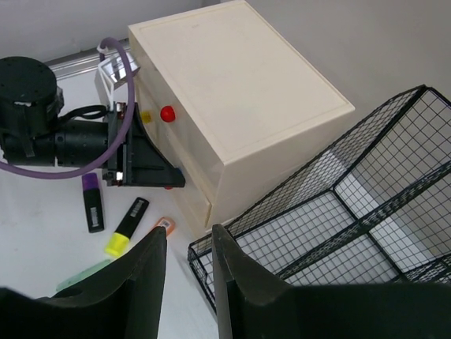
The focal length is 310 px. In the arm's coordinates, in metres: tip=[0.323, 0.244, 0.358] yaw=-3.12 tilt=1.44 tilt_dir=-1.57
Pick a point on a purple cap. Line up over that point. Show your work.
Purple cap: pixel (89, 182)
Going straight down, the gripper lands at: (170, 335)
Error right in the picture ≈ -0.146 m
Error up in the picture ≈ 0.231 m
Picture right, in the arm's axes = (cos(yaw), sin(yaw)) = (cos(-3.12), sin(-3.12)) = (-1.000, -0.022)
Picture up, in the arm's axes = (-sin(yaw), cos(yaw)) = (0.022, -1.000)
Move = error right · picture right + error up · picture up = -0.146 · (-1.000, -0.022) + 0.231 · (0.022, -1.000) = (0.151, -0.228) m
Target = tip + move = (0.323, 0.244) + (0.151, -0.228) = (0.474, 0.016) m
Length of the move = √(0.151² + (-0.228)²) = 0.273 m
Lined up to begin with (within 0.02 m)? 0.273 ≥ 0.02, so no
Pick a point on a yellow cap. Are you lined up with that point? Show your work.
Yellow cap: pixel (115, 248)
Going straight down, the gripper lands at: (170, 335)
Error right in the picture ≈ -0.088 m
Error up in the picture ≈ 0.118 m
Picture right, in the arm's axes = (cos(yaw), sin(yaw)) = (cos(-3.12), sin(-3.12)) = (-1.000, -0.022)
Picture up, in the arm's axes = (-sin(yaw), cos(yaw)) = (0.022, -1.000)
Move = error right · picture right + error up · picture up = -0.088 · (-1.000, -0.022) + 0.118 · (0.022, -1.000) = (0.091, -0.116) m
Target = tip + move = (0.323, 0.244) + (0.091, -0.116) = (0.414, 0.128) m
Length of the move = √(0.091² + (-0.116)²) = 0.147 m
Lined up (within 0.02 m)? 0.147 ≥ 0.02, so no
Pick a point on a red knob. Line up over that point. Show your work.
Red knob: pixel (168, 114)
Going straight down, the gripper lands at: (170, 335)
Error right in the picture ≈ -0.018 m
Error up in the picture ≈ 0.202 m
Picture right, in the arm's axes = (cos(yaw), sin(yaw)) = (cos(-3.12), sin(-3.12)) = (-1.000, -0.022)
Picture up, in the arm's axes = (-sin(yaw), cos(yaw)) = (0.022, -1.000)
Move = error right · picture right + error up · picture up = -0.018 · (-1.000, -0.022) + 0.202 · (0.022, -1.000) = (0.022, -0.202) m
Target = tip + move = (0.323, 0.244) + (0.022, -0.202) = (0.345, 0.042) m
Length of the move = √(0.022² + (-0.202)²) = 0.203 m
Lined up to begin with (within 0.02 m)? 0.203 ≥ 0.02, so no
